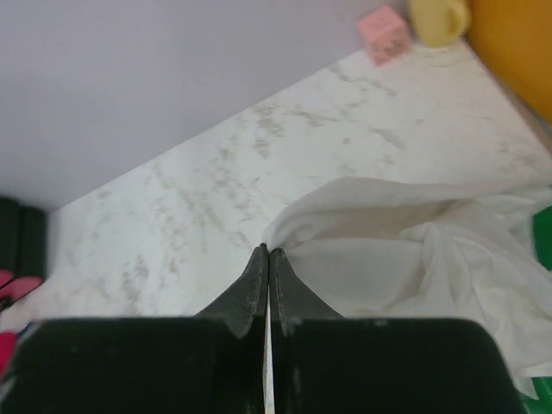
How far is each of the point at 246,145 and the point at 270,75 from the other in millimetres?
137

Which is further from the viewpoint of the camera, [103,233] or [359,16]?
[103,233]

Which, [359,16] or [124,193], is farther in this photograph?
[124,193]

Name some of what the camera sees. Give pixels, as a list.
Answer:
- white t-shirt (405, 249)

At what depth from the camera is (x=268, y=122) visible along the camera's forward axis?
0.642m

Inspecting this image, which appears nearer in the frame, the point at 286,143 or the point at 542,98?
the point at 542,98

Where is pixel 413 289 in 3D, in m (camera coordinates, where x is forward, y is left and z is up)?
(0.337, -0.140, -0.082)

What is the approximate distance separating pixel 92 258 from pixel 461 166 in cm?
71.7

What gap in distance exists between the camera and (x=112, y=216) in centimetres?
74.3

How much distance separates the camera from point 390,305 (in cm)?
32.4

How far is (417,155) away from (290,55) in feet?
0.944

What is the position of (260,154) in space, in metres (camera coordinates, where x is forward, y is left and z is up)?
(0.622, 0.026, 0.098)

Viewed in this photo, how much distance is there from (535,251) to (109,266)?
0.704 meters

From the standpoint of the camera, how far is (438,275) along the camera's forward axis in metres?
0.336

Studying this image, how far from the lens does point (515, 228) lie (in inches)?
14.59

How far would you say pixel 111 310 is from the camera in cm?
63.8

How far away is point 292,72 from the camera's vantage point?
2.067 ft

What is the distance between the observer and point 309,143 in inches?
22.97
